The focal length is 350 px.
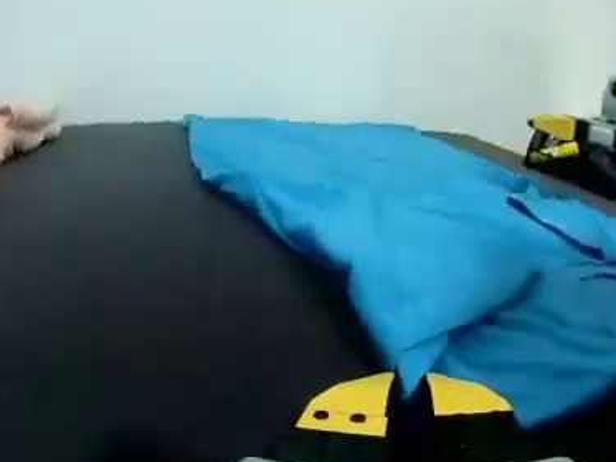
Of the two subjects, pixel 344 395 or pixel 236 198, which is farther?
pixel 236 198

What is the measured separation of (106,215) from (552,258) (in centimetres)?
32.4

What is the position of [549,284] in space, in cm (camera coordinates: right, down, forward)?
(14.3, 3.4, 17.2)

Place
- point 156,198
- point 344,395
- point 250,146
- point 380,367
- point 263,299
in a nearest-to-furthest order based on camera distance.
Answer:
point 344,395, point 380,367, point 263,299, point 156,198, point 250,146

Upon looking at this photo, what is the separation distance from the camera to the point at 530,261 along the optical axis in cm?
19.2

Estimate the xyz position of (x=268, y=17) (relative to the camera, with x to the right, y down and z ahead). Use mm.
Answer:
(-99, -398, 576)

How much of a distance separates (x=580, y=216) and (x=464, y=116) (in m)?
0.658

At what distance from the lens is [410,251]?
0.191 metres

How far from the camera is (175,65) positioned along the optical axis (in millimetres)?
557

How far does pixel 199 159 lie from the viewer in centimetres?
35.4

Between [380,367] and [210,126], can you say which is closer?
[380,367]

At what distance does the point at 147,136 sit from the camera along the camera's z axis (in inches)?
18.55

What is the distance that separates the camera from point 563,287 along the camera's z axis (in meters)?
0.170

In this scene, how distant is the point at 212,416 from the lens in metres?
0.102

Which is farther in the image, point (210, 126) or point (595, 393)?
point (210, 126)

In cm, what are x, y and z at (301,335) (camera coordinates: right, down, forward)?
(-0.4, 4.4, 14.4)

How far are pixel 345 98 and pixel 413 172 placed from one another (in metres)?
0.416

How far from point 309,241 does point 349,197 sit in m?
0.084

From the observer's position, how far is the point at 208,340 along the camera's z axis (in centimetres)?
13.5

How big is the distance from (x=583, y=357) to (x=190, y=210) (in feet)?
0.854

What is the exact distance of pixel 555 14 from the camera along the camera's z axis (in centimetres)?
80.7

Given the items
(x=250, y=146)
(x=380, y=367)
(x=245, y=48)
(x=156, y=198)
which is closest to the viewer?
(x=380, y=367)

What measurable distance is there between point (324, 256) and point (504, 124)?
101.9 cm
